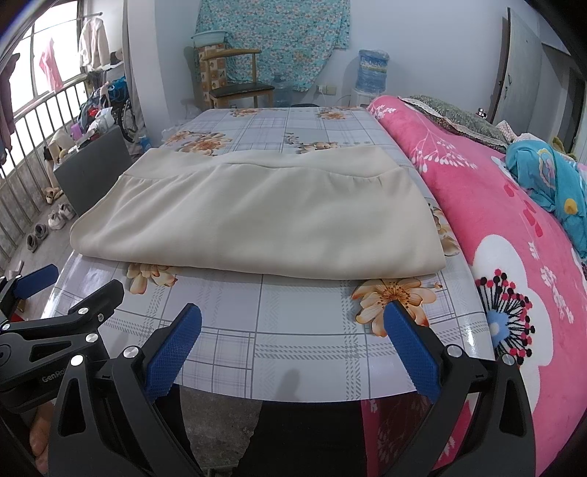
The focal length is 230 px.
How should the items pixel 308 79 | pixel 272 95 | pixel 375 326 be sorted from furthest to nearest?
pixel 308 79 → pixel 272 95 → pixel 375 326

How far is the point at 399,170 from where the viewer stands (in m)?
0.29

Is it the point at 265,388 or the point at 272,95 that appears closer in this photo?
the point at 265,388

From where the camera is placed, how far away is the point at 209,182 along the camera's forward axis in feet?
0.85

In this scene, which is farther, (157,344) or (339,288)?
(339,288)

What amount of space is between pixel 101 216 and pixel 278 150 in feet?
1.15

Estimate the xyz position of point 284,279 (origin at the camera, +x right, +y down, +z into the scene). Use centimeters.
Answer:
(-0.6, 3.7, 23.2)

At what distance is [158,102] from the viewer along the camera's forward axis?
1.29 m

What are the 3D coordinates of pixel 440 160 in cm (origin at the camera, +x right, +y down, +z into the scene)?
(30.8, -16.9, 36.7)

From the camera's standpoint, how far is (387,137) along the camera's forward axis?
47.6 cm

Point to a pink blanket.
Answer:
(495, 220)

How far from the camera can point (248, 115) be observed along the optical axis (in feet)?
2.00

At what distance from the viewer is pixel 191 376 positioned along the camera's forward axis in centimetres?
16.0

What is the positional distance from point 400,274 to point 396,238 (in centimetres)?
4.2

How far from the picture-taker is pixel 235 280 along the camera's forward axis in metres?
0.23

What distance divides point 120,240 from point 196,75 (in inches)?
81.36

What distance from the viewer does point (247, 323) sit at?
0.651ft

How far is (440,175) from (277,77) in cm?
181.0
